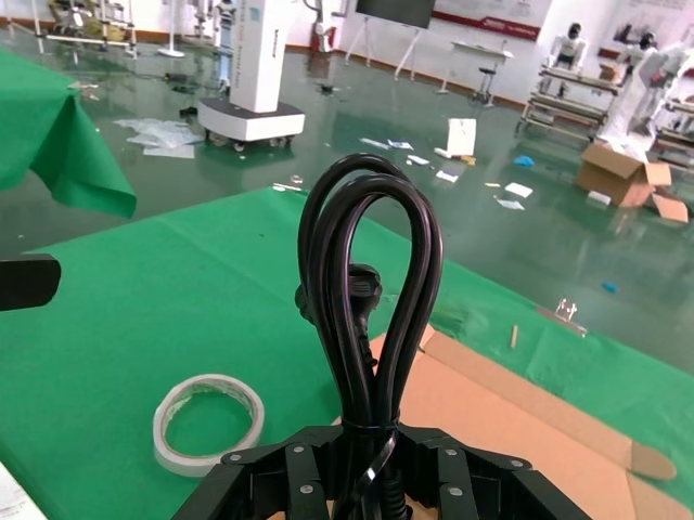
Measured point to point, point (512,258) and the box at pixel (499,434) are 230 cm apart.
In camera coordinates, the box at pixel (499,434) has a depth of 41 cm.
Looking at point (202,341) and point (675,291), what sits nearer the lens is point (202,341).
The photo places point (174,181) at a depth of 244 cm.
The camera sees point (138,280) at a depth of 51 cm.
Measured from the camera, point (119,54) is 474 cm away.
